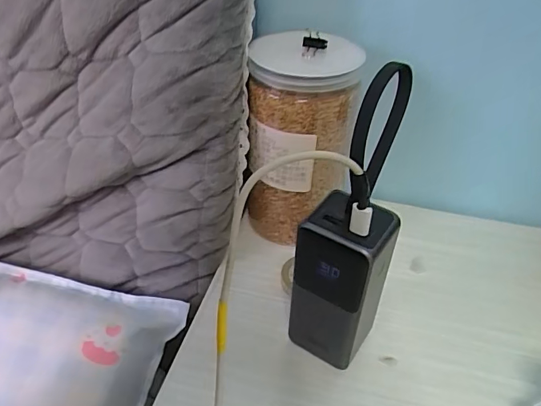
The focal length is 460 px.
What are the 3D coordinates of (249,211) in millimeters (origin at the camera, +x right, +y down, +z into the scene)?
(-22, 9, 472)

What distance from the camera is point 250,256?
44.4 cm

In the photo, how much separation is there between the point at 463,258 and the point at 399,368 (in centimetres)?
15.6

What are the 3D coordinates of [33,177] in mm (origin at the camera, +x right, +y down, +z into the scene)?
(-220, -24, 424)

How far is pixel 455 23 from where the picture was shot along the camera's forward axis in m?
0.497

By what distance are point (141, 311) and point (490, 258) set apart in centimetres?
34.8

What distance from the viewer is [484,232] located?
492 mm

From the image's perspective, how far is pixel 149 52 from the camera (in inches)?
13.89

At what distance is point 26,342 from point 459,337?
0.365 meters

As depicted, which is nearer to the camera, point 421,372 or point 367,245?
point 367,245

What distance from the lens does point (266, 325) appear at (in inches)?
15.26

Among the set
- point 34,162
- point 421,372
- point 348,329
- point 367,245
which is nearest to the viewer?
point 367,245

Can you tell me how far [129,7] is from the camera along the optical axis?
34.2 centimetres

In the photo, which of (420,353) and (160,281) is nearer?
(420,353)

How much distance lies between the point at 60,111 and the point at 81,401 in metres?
0.243

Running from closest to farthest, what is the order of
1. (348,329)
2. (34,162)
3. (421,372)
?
(348,329) < (421,372) < (34,162)

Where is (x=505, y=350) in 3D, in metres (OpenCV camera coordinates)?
(0.195, 0.123, 0.378)

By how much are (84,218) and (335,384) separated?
10.90 inches

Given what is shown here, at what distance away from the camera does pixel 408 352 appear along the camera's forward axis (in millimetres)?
372

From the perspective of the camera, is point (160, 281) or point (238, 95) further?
point (160, 281)

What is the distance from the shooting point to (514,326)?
0.399 metres

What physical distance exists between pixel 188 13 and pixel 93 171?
0.502ft

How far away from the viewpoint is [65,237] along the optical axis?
464 millimetres
